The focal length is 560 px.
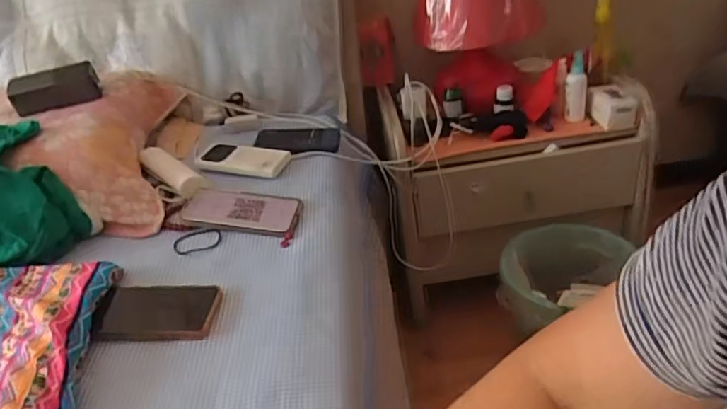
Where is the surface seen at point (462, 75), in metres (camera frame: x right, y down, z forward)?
(0.213, -0.278, 1.201)

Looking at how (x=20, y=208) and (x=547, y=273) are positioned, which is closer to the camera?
(x=20, y=208)

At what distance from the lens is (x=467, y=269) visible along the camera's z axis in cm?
120.3

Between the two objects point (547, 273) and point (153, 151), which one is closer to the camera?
point (153, 151)

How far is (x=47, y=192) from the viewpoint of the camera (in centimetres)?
74.6

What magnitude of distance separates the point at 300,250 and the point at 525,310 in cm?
49.6

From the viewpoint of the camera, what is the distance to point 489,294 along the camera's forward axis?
1249 mm

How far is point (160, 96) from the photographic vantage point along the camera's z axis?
1.039m

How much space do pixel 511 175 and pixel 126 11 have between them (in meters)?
0.800

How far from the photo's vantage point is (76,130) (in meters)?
0.836

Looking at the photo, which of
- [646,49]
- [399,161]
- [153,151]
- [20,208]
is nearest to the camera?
[20,208]

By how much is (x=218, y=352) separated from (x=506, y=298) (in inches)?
25.42

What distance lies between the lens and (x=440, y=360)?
111.3 cm

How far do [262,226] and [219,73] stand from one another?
41.3 cm

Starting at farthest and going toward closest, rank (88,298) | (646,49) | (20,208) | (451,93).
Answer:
(646,49) → (451,93) → (20,208) → (88,298)

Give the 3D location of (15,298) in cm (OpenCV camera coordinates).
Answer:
(-39.7, 10.8, 63.7)

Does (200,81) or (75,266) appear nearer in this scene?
(75,266)

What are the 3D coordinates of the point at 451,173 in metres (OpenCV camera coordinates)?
(0.170, -0.061, 1.073)

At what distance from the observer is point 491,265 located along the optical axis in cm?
120.4

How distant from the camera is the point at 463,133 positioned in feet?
3.613

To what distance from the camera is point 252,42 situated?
3.474 feet

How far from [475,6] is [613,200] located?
1.564 ft

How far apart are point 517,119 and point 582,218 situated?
0.244 metres
